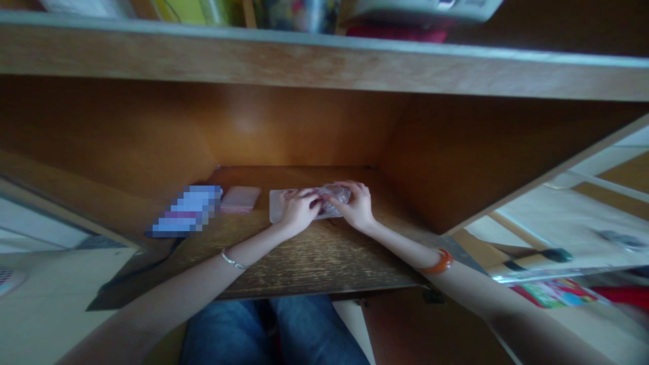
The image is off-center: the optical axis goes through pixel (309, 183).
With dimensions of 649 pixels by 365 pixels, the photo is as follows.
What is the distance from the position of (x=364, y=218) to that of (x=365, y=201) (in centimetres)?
4.3

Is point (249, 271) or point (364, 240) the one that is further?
point (364, 240)

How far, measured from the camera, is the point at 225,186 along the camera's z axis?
0.452 m

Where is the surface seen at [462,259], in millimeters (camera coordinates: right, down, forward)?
(278, 183, 295)

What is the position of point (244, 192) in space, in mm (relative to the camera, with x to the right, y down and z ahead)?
(-173, 30, 427)

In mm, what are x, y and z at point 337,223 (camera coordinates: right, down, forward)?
(60, 118, 357)

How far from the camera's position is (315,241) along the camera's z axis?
318 millimetres

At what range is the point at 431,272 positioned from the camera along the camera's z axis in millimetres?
247

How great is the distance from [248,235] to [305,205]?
5.45 inches

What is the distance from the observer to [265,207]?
1.283 ft

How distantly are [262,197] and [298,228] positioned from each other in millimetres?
173

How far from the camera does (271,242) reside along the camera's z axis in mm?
271

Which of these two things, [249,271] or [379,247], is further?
[379,247]

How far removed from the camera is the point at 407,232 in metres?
0.349

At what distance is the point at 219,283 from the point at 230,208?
0.616 feet

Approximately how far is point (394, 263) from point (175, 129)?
0.559m

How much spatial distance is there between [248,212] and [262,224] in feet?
0.176

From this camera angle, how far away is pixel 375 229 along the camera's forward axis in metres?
0.285

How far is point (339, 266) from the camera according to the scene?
0.907ft

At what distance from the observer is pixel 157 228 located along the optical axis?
0.283 metres
